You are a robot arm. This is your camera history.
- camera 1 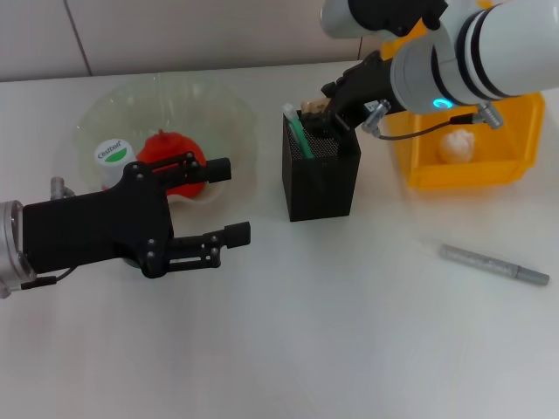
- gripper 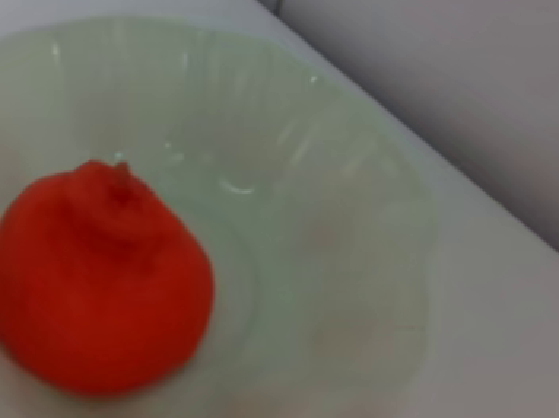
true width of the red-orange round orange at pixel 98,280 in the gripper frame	86 millimetres
